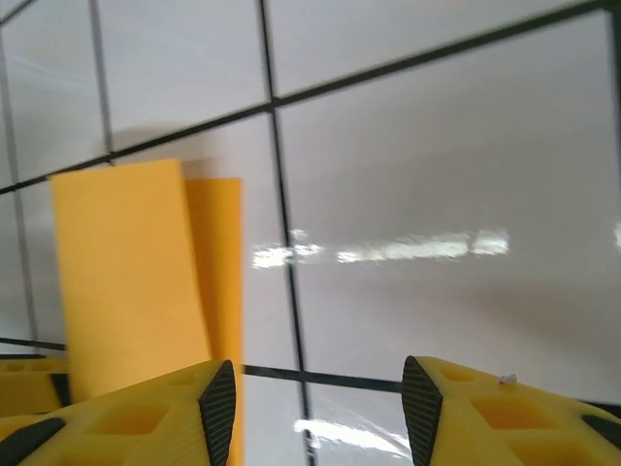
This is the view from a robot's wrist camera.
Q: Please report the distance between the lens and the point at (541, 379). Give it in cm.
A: 10.3 centimetres
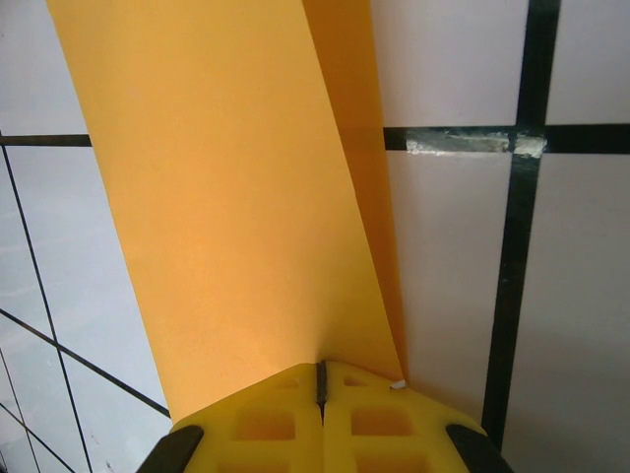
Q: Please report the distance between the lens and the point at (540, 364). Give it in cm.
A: 6.5 centimetres
